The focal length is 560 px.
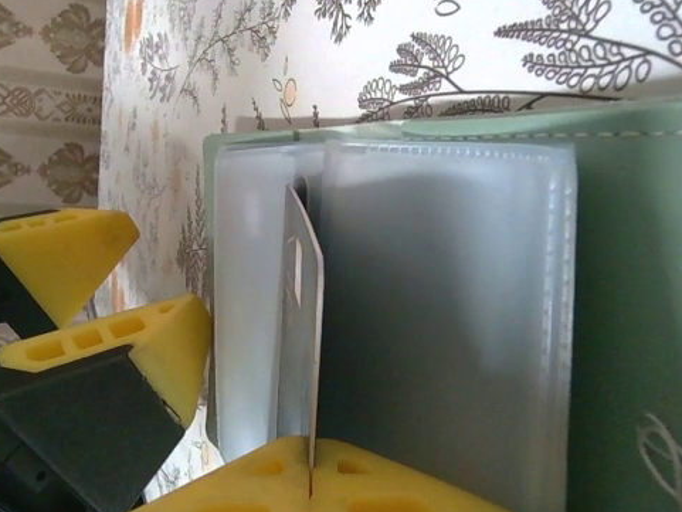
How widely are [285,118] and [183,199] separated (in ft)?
0.365

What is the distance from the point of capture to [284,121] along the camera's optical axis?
0.149 m

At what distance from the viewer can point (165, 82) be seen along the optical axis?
0.277 metres

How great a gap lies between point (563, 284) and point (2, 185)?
0.634 meters

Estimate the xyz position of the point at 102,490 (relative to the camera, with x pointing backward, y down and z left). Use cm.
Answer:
(-15.6, 6.8, 7.0)

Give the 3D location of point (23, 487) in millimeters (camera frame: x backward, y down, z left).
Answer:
(-151, 66, 91)

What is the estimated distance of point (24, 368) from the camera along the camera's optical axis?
14.3 centimetres

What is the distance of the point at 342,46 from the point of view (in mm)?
123

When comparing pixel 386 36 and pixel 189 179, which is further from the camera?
pixel 189 179

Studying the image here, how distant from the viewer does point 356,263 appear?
95 millimetres

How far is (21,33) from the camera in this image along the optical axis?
52.8 cm

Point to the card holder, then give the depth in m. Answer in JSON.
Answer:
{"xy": [654, 339], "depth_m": 0.062}

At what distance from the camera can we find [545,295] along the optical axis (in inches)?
2.60

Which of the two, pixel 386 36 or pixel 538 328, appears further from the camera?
pixel 386 36

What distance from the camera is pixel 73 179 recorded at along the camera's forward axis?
1.951 ft

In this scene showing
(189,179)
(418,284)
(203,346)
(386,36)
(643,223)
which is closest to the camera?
(643,223)

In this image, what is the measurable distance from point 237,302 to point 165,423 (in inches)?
1.93

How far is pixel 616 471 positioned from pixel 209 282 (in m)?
0.150
